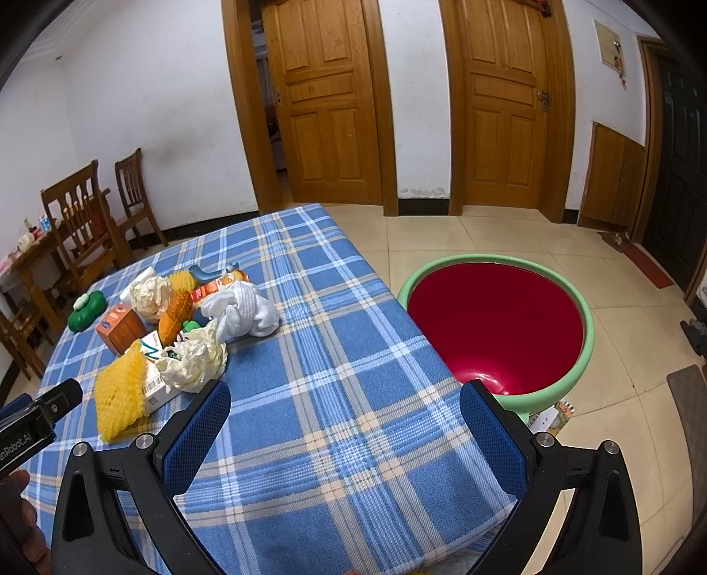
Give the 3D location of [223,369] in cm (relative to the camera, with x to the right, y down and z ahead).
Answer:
(-10.6, 5.7, 21.3)

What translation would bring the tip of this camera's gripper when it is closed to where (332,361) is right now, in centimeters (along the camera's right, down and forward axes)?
(-1.3, 1.0, 8.7)

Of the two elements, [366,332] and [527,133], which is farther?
[527,133]

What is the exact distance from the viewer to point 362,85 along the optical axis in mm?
1362

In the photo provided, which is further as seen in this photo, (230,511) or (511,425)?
(230,511)

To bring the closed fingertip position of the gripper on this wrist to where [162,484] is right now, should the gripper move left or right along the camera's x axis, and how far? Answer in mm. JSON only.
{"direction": "left", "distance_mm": 51}

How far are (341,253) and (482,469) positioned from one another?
28.8 centimetres

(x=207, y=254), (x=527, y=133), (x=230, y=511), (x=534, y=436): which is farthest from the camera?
(x=527, y=133)

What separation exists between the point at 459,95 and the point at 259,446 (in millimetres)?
1838

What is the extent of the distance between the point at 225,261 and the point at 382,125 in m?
1.485

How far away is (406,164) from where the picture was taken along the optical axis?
1532mm

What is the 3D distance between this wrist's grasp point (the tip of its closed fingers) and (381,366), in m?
0.082

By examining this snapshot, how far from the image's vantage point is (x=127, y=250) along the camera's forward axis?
136.2 cm

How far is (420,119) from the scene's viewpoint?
1325mm

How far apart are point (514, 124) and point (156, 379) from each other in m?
2.264

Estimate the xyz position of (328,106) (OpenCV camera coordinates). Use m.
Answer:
(-0.129, -1.377, 1.560)

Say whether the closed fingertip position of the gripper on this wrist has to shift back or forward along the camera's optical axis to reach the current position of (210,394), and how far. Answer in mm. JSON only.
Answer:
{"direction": "back", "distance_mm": 35}

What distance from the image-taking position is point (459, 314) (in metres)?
0.417

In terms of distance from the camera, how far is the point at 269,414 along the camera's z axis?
7.23 inches

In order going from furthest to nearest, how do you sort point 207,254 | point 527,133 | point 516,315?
point 527,133 > point 207,254 > point 516,315

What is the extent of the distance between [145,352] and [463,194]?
74.90 inches

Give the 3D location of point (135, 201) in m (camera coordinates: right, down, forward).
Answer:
(-1.803, -0.861, 1.693)

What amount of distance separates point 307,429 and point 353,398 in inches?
1.57

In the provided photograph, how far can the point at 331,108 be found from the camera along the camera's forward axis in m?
1.564

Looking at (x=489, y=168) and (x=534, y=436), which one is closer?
(x=534, y=436)

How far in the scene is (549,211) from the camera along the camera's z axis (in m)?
1.623

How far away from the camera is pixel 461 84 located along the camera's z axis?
1133mm
